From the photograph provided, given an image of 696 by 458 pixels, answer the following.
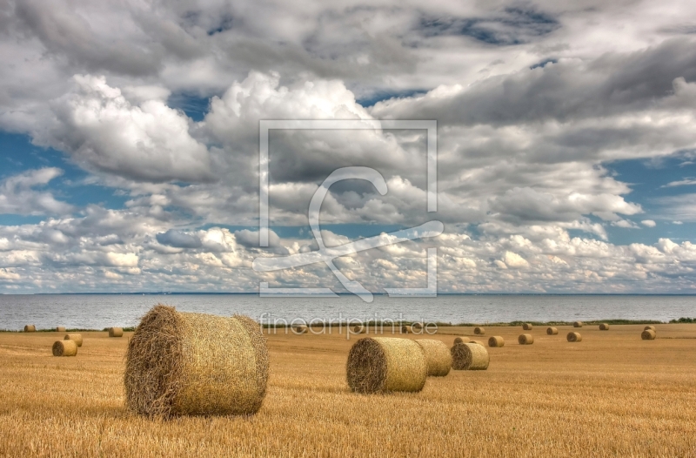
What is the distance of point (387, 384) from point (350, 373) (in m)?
1.43

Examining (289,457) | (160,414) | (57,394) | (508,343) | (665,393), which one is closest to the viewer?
(289,457)

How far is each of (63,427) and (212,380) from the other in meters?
2.54

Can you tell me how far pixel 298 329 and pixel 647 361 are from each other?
129 feet

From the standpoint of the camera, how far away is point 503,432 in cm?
1008

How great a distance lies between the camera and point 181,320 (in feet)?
36.7

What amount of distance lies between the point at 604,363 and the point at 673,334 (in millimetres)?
27353

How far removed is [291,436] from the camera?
9.32 metres

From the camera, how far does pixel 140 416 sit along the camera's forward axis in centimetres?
1080

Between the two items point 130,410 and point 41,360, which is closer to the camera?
point 130,410

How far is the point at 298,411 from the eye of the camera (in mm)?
12008

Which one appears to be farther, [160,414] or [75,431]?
[160,414]

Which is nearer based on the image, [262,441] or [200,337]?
[262,441]

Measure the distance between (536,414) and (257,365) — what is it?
5937 mm

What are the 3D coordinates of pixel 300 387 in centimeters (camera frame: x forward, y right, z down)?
(1744, -139, 467)

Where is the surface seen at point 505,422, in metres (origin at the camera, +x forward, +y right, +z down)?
(11.17, 2.97, 3.65)

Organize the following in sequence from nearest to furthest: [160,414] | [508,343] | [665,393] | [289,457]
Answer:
[289,457] < [160,414] < [665,393] < [508,343]

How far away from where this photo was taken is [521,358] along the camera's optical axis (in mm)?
33656

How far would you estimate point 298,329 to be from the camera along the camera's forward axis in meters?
63.1

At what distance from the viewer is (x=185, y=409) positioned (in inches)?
422

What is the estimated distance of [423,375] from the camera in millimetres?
17078

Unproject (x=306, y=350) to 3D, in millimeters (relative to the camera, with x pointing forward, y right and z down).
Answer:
(41750, -2908, 8541)

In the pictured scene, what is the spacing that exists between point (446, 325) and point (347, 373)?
55030 mm
